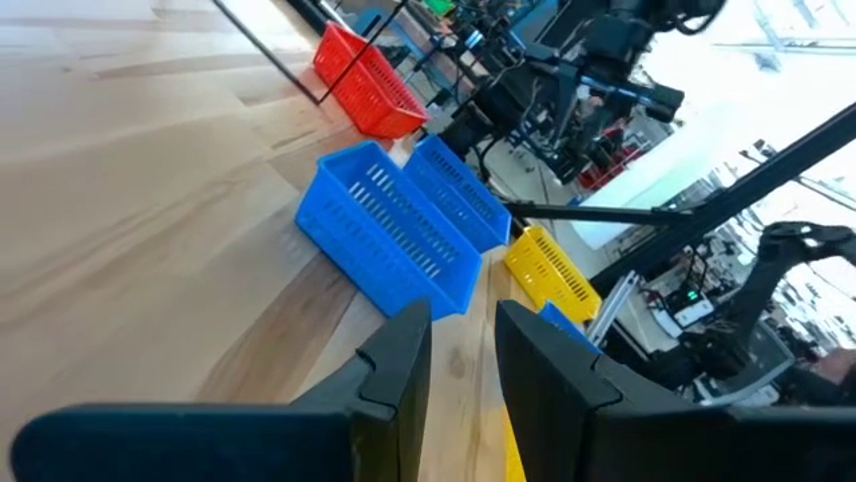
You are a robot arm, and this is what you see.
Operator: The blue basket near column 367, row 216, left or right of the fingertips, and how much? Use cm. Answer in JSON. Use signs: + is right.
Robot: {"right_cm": -5.7}
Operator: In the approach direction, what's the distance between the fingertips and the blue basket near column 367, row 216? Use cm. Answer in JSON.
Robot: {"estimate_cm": 20.4}
